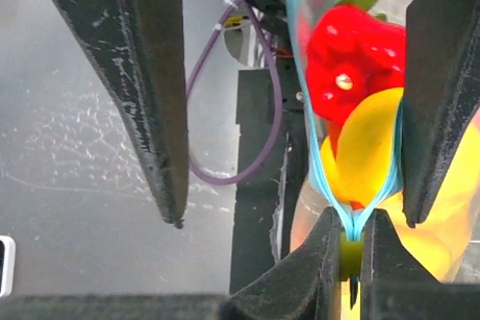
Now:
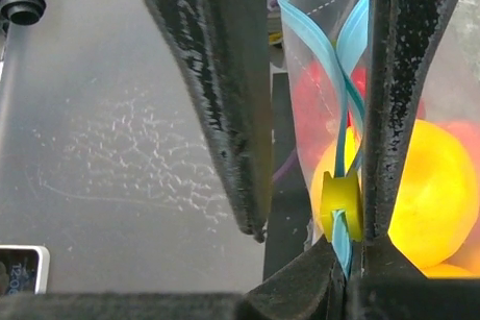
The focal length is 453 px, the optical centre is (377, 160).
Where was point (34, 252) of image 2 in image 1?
[0, 242]
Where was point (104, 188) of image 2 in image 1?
[71, 179]
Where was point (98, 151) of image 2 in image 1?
[63, 143]
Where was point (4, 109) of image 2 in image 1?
out of view
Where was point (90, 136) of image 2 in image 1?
[53, 127]
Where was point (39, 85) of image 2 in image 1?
out of view
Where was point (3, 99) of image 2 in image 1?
out of view
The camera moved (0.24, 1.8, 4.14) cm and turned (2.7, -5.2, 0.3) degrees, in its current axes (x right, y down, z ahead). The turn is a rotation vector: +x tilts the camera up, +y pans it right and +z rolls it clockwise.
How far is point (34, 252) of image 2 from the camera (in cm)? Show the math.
Same point in image 1: (0, 242)
Lens distortion: too large to triangulate
Depth by eye ≈ 51.7 cm
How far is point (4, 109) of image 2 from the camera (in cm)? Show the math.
Same point in image 1: out of view, so can't triangulate
Depth by eye ≈ 57.2 cm
